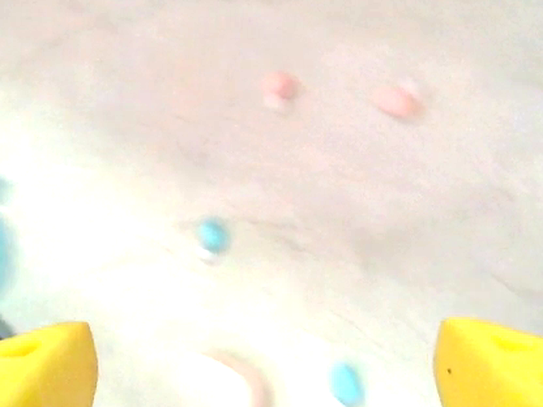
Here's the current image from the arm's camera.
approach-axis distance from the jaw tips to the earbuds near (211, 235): 22.8 centimeters
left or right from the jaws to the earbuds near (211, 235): left
